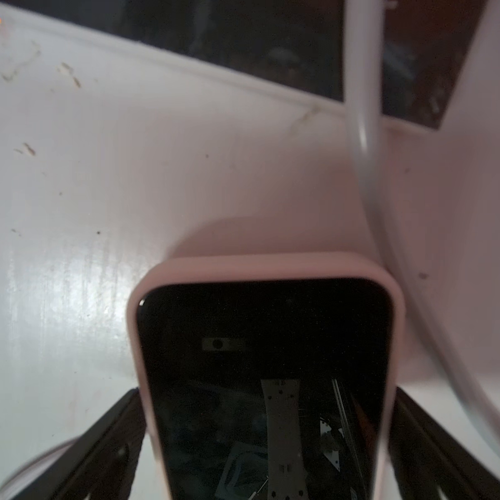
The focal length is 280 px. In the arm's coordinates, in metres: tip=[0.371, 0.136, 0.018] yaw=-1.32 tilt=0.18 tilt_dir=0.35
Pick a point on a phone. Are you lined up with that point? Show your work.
Phone: at (266, 339)
Where the gripper would land: (261, 404)
Offset right in the picture: about 0.001 m
Offset up in the picture: about 0.030 m
Picture right, in the arm's axes = (cos(yaw), sin(yaw)) = (cos(-1.32), sin(-1.32)) = (0.248, -0.969)
Picture up, in the arm's axes = (-sin(yaw), cos(yaw)) = (0.969, 0.248)
Move = offset right * picture right + offset up * picture up = 0.001 * (0.248, -0.969) + 0.030 * (0.969, 0.248) = (0.029, 0.006) m
New position = tip + move = (0.371, 0.136) + (0.029, 0.006) = (0.400, 0.142) m
Distance to move = sqrt(0.029^2 + 0.006^2) = 0.030 m
Lined up (within 0.02 m)? 0.030 >= 0.02, so no
